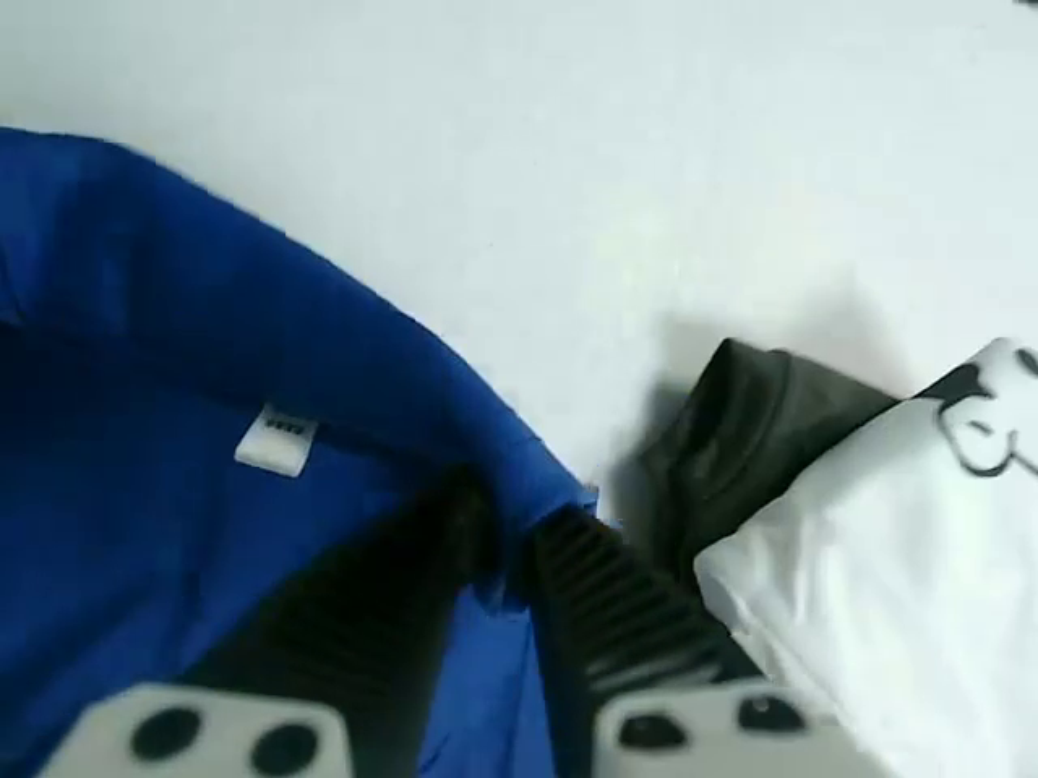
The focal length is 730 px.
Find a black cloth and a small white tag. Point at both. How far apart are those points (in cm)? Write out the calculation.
Black cloth: at (766, 412), depth ≈ 23.9 cm
Small white tag: at (276, 444), depth ≈ 23.3 cm
Difference across the image ≈ 15.8 cm
Depth difference = 23.9 - 23.3 = 0.6 cm
Total distance = √(difference across the image² + depth difference²) = √(15.8² + 0.6²) = 15.8 cm
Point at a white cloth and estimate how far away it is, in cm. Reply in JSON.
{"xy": [878, 590], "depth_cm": 20.3}
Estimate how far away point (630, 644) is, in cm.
9.2
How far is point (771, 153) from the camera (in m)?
0.295
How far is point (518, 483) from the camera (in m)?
0.128
